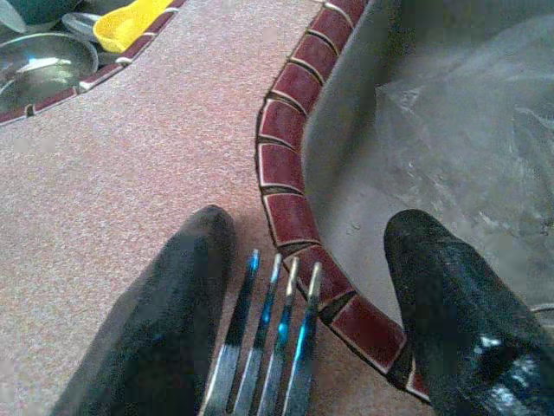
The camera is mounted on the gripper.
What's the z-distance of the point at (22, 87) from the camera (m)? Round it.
0.38
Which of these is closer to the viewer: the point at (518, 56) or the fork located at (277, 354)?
fork located at (277, 354)
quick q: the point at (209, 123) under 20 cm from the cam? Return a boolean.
true
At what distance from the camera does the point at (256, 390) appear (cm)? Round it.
8
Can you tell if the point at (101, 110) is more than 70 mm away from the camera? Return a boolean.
true
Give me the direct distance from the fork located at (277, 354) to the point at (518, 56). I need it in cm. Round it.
28
